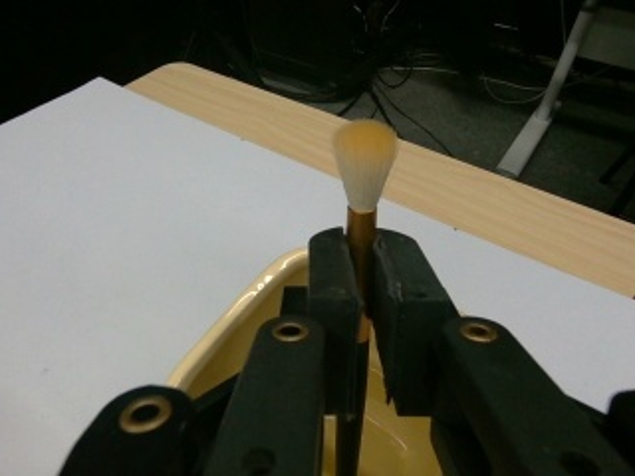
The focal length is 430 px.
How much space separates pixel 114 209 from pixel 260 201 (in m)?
0.11

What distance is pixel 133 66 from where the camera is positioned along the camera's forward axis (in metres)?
1.31

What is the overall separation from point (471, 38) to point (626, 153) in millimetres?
788

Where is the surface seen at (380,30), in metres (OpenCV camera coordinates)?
(0.247, -0.818, 1.692)

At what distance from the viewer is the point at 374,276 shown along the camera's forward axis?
9.6 cm

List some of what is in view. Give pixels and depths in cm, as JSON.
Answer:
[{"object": "cream square cup", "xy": [239, 328], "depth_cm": 14.0}, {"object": "brush", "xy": [362, 187], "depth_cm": 9.2}]

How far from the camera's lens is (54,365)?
241mm

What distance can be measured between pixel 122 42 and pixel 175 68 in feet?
2.99

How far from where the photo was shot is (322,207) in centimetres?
32.5

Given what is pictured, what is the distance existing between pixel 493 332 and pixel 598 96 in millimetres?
1971

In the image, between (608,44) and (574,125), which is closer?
(608,44)

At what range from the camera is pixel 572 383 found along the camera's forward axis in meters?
0.23

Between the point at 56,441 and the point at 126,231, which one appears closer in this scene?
the point at 56,441

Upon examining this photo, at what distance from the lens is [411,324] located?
0.07 metres

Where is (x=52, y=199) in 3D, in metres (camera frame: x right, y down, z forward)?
(-0.205, -0.030, 0.333)

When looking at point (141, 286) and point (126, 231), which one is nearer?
point (141, 286)

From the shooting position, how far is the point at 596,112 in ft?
5.14

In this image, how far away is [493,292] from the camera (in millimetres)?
271
